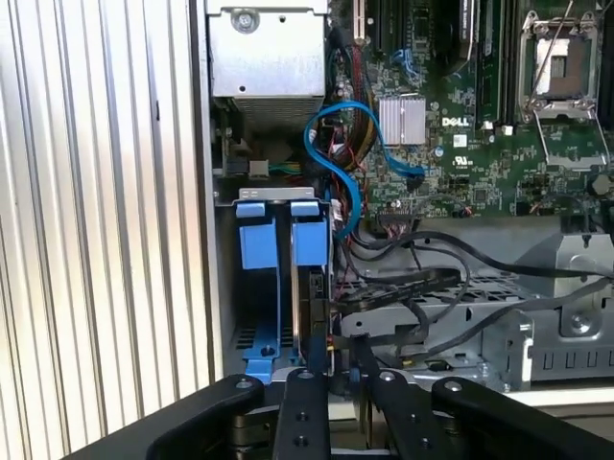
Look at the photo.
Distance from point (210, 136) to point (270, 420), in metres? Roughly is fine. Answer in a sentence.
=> The distance is about 0.15 m.
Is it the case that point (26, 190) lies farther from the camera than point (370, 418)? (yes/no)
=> yes
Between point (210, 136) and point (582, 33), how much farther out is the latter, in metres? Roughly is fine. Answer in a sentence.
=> That's about 0.15 m.
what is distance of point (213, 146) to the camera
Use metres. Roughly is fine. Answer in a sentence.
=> It's 0.23 m away.
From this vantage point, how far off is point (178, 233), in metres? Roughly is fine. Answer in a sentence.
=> The depth is 0.37 m.
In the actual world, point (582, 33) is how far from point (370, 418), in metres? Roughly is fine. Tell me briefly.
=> About 0.43 m.
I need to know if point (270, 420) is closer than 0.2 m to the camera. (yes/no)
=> yes
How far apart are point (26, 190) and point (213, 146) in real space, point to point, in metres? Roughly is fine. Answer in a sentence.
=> My estimate is 0.25 m.
